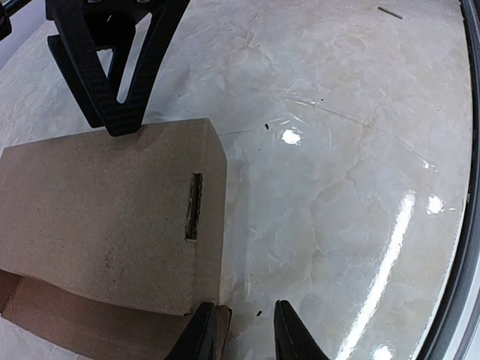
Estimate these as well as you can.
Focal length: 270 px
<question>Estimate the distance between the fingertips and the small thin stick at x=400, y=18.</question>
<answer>12.5 in</answer>
